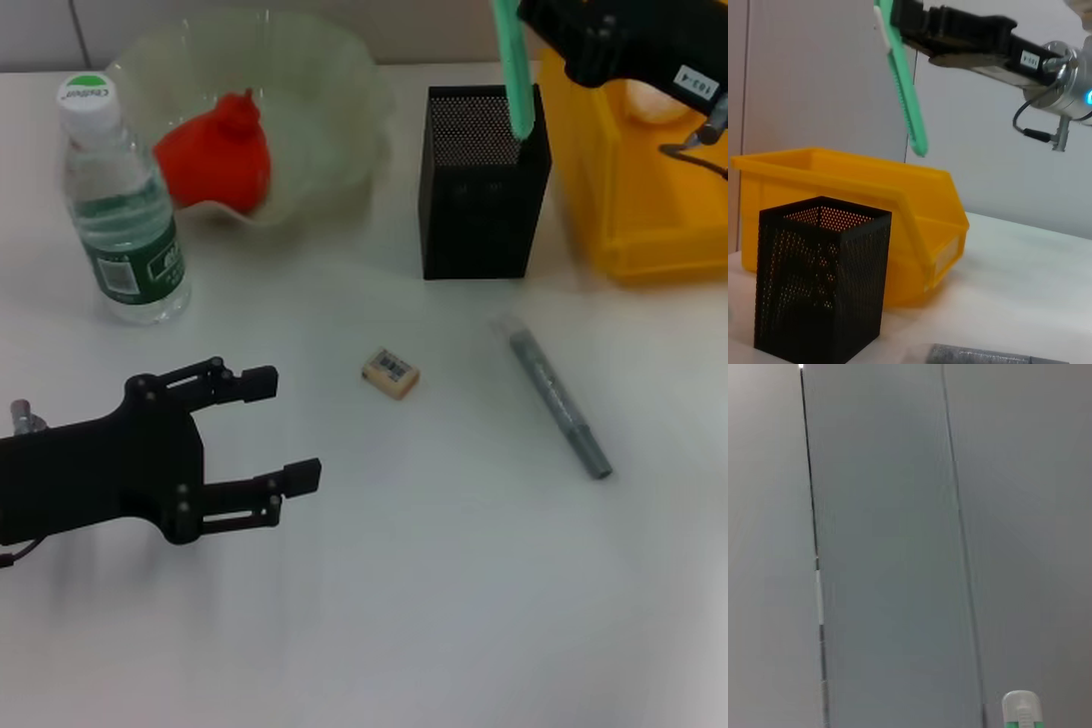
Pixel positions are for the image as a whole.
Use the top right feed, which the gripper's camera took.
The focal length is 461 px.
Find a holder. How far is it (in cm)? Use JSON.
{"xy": [818, 281], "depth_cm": 32.7}
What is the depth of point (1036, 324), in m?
0.461
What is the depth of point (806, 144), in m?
0.619
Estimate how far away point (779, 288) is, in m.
0.339
